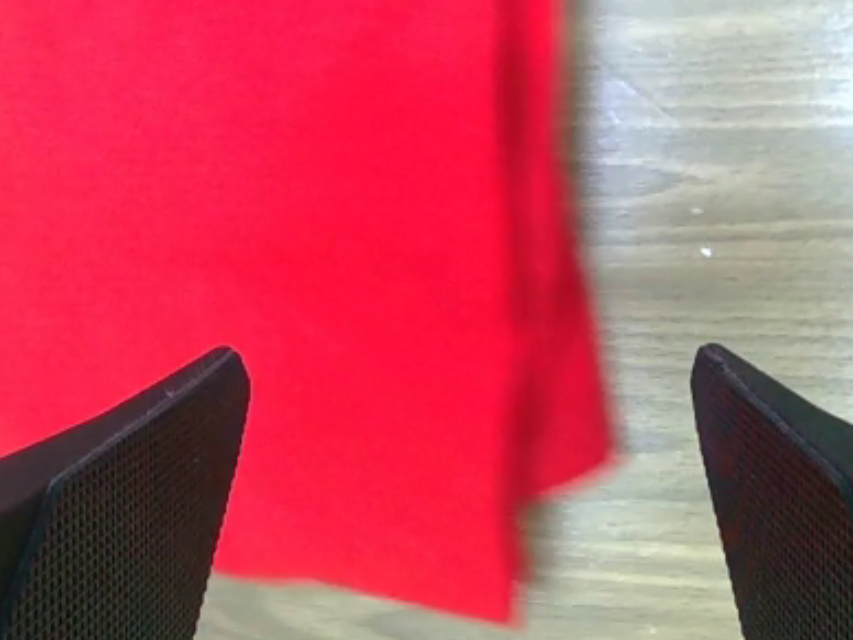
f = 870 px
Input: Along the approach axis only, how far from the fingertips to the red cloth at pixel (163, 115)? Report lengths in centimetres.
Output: Approx. 11.8 cm.
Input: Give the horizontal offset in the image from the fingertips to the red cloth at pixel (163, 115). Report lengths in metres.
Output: 0.094 m left.
